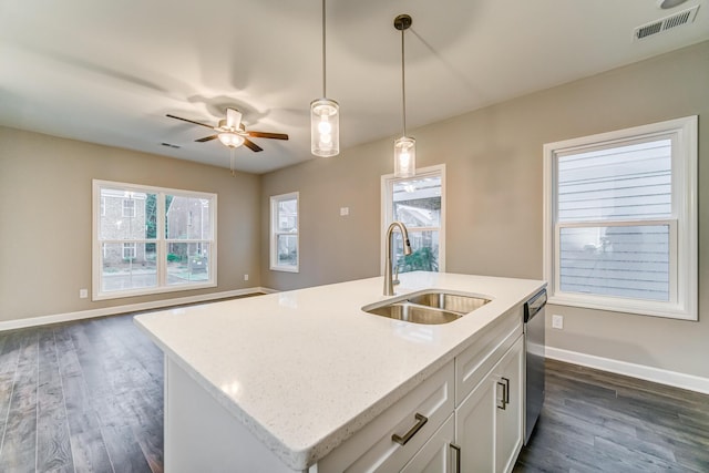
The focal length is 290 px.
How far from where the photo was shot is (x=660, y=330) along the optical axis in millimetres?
2328

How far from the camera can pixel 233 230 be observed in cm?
591

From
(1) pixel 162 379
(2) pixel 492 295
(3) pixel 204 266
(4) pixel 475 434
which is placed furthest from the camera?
(3) pixel 204 266

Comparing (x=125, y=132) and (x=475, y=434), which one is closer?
(x=475, y=434)

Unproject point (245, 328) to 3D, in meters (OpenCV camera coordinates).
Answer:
(-0.39, 0.33, 1.04)

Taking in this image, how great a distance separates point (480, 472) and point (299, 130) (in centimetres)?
384

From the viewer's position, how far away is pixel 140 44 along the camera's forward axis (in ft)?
7.13

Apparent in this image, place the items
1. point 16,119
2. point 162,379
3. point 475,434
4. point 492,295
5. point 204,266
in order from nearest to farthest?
point 475,434
point 492,295
point 162,379
point 16,119
point 204,266

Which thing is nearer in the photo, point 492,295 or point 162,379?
point 492,295

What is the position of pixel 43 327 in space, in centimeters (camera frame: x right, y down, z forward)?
(-405, 118, 375)

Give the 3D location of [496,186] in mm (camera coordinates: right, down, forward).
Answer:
(1550, -543, 3129)

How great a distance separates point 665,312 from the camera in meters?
2.29

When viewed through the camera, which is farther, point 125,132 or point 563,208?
point 125,132

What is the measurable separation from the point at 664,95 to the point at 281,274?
5.66 m

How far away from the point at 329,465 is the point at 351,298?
1.04 m

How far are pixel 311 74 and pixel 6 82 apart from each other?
9.24 ft

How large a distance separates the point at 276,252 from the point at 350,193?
7.89 ft

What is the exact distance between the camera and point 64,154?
4.05 meters

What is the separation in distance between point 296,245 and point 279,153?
1.77m

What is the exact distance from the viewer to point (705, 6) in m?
1.84

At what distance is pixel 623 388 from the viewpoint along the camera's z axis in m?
2.26

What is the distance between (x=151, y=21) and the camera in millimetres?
1953

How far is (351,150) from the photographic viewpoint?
4570 mm
